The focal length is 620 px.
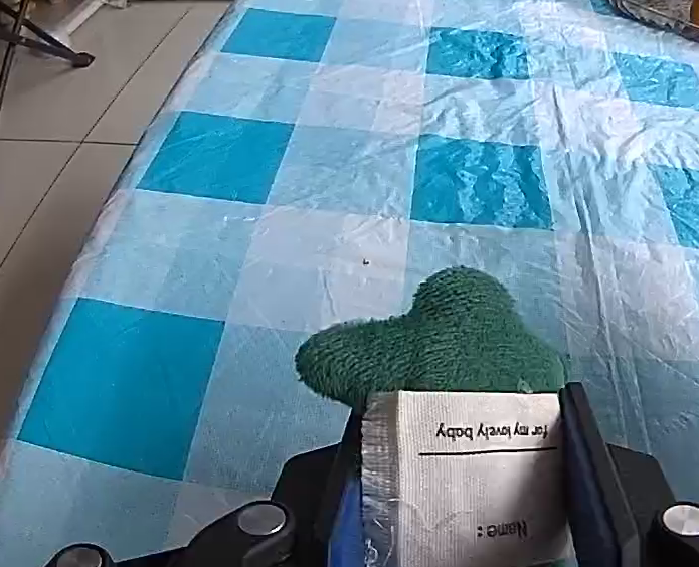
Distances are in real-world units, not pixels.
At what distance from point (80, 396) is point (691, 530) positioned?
0.166 metres

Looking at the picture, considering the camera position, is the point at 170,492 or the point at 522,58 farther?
the point at 522,58

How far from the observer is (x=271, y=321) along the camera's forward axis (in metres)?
0.196

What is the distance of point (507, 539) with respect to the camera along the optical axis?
94 mm

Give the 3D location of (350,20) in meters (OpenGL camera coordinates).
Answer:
(-0.003, 0.151, -0.338)

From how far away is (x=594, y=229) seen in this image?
22.5cm

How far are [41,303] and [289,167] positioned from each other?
0.650 m

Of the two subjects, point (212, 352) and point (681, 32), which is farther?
point (681, 32)

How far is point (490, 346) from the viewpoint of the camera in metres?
0.113

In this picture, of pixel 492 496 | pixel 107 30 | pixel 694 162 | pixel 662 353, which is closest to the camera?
pixel 492 496

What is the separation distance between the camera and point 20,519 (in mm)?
147

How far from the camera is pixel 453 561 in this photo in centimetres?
9.3

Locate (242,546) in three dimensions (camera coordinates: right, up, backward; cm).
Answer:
(-1.5, -3.4, -7.5)

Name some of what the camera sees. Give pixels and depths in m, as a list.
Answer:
- desk (369,117): 0.272 m
- green plush toy (440,343): 0.112 m

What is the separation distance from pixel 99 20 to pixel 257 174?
4.365ft

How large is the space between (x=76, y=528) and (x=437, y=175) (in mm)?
184

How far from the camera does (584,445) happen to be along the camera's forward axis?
0.304 ft

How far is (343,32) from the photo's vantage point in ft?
1.075
